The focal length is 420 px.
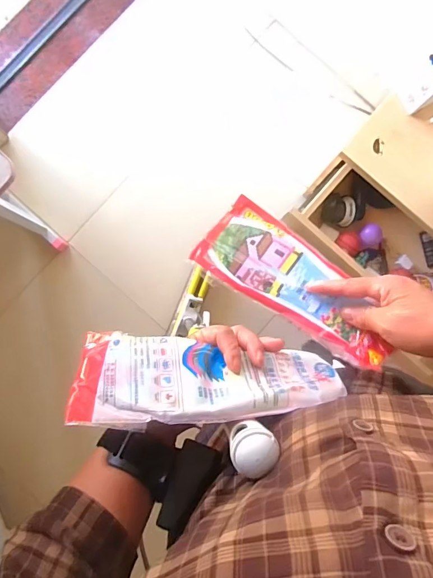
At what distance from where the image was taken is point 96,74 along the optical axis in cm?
134.6

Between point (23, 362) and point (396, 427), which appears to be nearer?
point (396, 427)

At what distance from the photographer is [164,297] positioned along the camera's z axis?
129.3 centimetres

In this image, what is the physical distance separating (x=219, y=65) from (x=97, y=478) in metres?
1.303

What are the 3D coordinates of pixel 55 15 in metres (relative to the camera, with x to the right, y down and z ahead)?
(-0.519, -0.882, 1.360)

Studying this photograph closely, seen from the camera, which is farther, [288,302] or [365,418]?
[288,302]

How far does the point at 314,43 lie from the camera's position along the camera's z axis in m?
1.263

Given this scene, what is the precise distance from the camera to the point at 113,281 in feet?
4.223

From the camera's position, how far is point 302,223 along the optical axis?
91.2 cm

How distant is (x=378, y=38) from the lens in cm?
113.9

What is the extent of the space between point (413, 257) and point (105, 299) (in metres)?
0.881

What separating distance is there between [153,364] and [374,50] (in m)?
1.201

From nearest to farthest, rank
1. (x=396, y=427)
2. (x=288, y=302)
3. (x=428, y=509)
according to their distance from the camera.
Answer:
(x=428, y=509), (x=396, y=427), (x=288, y=302)

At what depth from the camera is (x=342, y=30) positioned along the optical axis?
119.6 centimetres

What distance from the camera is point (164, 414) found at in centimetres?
30.9

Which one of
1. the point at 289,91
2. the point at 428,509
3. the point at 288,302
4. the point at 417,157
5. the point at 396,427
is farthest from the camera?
the point at 289,91

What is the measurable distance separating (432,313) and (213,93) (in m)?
1.179

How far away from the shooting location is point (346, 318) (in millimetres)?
399

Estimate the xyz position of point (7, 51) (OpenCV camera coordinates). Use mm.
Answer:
(-668, -755, 1343)

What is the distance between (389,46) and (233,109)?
45.6 centimetres

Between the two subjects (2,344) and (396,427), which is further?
(2,344)

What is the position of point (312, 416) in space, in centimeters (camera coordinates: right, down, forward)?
(7.1, 9.4, 31.1)

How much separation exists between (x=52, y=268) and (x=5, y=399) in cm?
59.4
